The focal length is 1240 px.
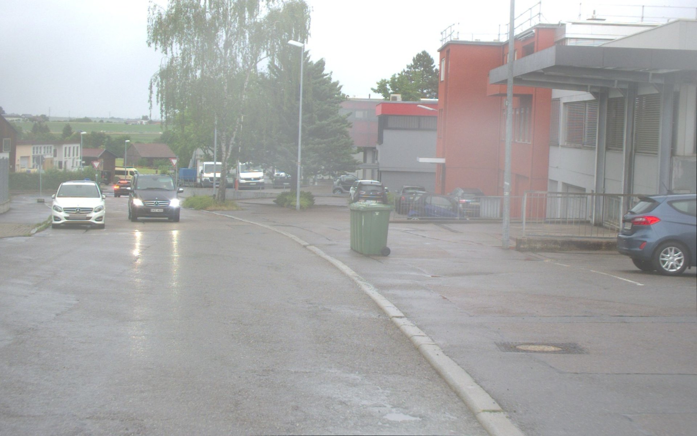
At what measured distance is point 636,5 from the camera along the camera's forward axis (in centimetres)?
5699

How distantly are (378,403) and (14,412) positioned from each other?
2.54 meters

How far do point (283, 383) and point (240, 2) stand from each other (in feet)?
190

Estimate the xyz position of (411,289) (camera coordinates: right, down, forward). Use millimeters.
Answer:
(946, 1082, 17972)

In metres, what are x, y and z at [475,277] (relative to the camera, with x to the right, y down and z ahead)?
(2.06, 1.02, 19.79)

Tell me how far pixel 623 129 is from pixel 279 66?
2623cm

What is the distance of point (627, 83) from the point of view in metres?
40.1

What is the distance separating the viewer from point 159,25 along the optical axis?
218 feet

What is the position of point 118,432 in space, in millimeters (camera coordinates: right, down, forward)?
(-1430, 1365, 7804)

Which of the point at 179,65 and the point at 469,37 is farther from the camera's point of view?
the point at 469,37

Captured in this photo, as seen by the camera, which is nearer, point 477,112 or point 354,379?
point 354,379

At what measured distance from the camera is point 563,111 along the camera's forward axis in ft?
188

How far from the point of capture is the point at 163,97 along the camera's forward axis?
218 ft

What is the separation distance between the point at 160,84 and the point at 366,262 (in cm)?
4475

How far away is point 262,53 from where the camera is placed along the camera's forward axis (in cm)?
6598

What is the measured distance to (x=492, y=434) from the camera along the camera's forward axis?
7773 millimetres

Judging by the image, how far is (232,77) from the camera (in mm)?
64934

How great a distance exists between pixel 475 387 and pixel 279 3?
5820 centimetres

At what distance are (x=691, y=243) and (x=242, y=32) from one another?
1855 inches

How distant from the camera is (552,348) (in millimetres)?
11795

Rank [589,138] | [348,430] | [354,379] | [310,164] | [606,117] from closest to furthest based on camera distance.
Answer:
[348,430]
[354,379]
[606,117]
[589,138]
[310,164]

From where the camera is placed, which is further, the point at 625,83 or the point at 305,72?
the point at 305,72

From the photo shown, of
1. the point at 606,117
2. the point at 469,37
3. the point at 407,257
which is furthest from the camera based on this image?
the point at 469,37
